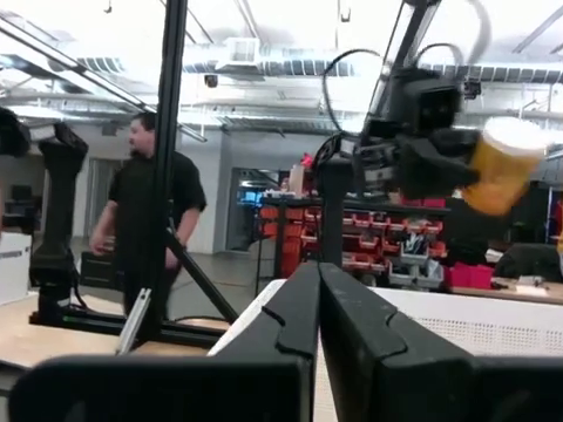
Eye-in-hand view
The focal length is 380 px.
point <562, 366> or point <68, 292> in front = point <562, 366>
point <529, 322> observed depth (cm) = 37
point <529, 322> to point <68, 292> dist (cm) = 85
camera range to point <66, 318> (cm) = 81
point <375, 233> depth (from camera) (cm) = 217
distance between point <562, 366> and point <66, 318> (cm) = 94
